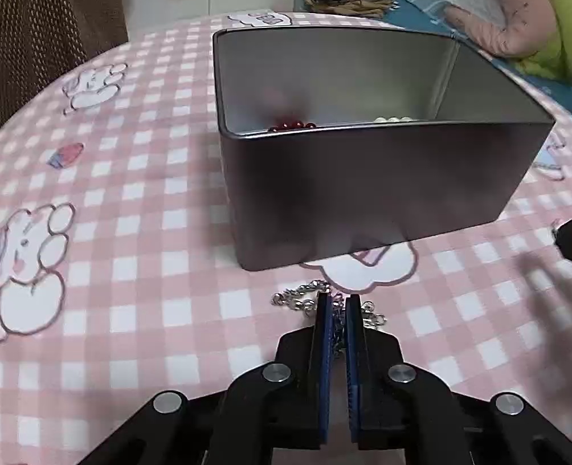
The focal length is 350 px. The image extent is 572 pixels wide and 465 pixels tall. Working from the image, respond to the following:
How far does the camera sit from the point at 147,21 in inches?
44.97

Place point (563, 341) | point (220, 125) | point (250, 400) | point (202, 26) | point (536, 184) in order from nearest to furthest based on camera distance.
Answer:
1. point (250, 400)
2. point (220, 125)
3. point (563, 341)
4. point (536, 184)
5. point (202, 26)

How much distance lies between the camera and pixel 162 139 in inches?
7.89

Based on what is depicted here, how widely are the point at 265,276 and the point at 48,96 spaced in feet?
0.88

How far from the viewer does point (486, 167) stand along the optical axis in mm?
126

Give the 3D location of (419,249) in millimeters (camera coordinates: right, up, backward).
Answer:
(62, -8, -155)

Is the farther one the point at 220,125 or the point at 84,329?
the point at 84,329

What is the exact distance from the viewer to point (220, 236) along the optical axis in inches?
6.18

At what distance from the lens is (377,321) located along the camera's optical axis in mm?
132

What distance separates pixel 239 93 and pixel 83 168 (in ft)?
0.34

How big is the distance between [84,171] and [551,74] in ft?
5.00

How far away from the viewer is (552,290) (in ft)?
0.45

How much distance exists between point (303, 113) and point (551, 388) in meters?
0.20

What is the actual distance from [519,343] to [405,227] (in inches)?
2.95

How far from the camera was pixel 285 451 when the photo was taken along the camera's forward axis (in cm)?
10.2

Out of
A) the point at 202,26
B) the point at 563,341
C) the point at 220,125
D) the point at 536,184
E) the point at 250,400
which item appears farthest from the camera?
the point at 202,26

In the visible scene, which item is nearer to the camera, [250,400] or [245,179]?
[250,400]

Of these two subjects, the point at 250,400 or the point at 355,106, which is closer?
the point at 250,400

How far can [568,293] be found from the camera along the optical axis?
136 millimetres

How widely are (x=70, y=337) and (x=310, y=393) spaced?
10.7cm

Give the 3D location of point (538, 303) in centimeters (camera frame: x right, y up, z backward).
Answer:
(11.9, -3.6, -13.4)

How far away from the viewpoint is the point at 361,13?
1.13m

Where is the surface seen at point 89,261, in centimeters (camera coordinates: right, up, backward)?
(-9.3, -1.4, -14.6)
